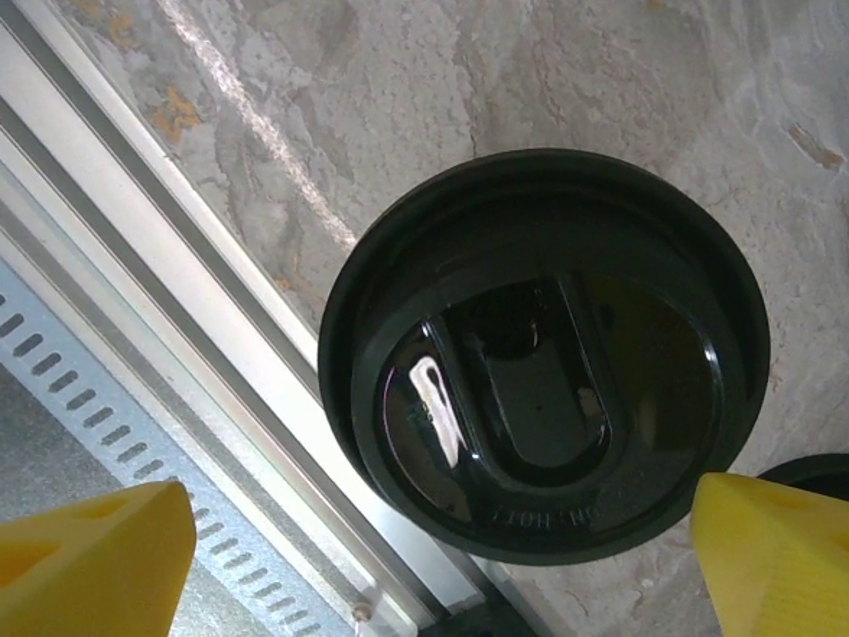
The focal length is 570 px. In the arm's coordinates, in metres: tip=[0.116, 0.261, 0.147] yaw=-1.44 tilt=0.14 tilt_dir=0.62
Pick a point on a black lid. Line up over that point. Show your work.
Black lid: at (543, 356)
Where the gripper would land: (446, 460)
Gap right in the picture ≈ 0.016 m
Gap up in the picture ≈ 0.023 m
Picture right, in the arm's axes = (cos(yaw), sin(yaw)) = (cos(-1.44), sin(-1.44)) = (0.130, -0.991)
Picture up, in the arm's axes = (-sin(yaw), cos(yaw)) = (0.991, 0.130)
Move = gap right · picture right + gap up · picture up = 0.016 · (0.130, -0.991) + 0.023 · (0.991, 0.130) = (0.025, -0.013) m
Goal = tip + move = (0.116, 0.261) + (0.025, -0.013) = (0.141, 0.248) m
Distance to move = √(0.025² + (-0.013)²) = 0.028 m
Lined up before the move (within 0.02 m)? 0.028 ≥ 0.02, so no
